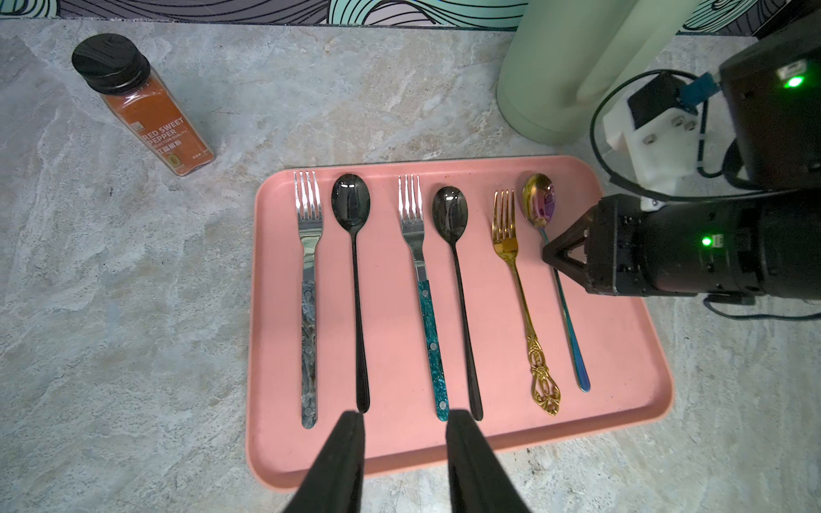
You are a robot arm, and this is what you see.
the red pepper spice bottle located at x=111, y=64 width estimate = 4.3 centimetres
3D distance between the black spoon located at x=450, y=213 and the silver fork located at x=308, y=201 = 14.8 centimetres
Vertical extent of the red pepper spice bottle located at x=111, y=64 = 10.4 centimetres
